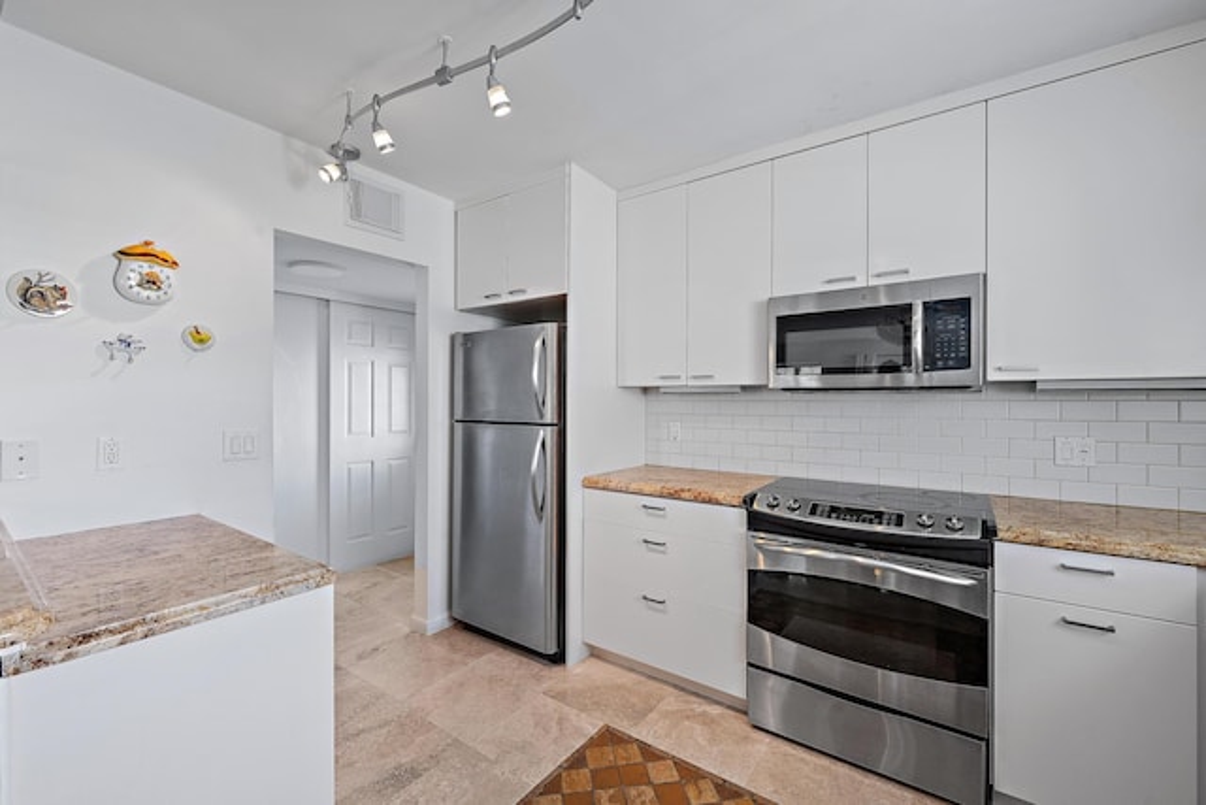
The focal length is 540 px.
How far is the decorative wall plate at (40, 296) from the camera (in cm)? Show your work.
Edges: (6, 293), (73, 293)
Real span ≈ 21.3 cm
Span in the image = 73 - 6 = 67 px
Depth = focal length × real span / span in the image = 540 × 21.3 / 67 = 171.7 cm
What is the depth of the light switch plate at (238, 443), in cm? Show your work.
Edges: (222, 445), (260, 445)
Real span ≈ 15.0 cm
Span in the image = 260 - 222 = 38 px
Depth = focal length × real span / span in the image = 540 × 15.0 / 38 = 213.2 cm
